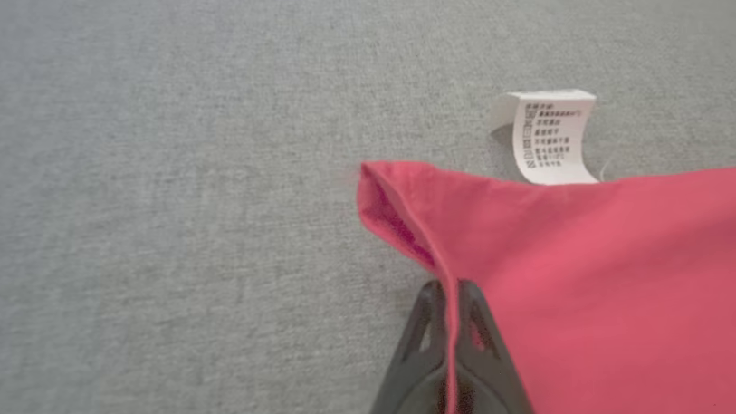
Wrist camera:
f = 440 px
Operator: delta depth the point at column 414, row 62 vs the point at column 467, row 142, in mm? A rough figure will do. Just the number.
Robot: 31
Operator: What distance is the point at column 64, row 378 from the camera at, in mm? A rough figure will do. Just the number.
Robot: 107
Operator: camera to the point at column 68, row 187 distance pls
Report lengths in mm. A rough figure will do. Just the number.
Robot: 144
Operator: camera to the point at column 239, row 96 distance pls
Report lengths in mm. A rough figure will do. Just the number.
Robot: 167
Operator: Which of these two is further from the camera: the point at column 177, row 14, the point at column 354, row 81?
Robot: point at column 177, row 14
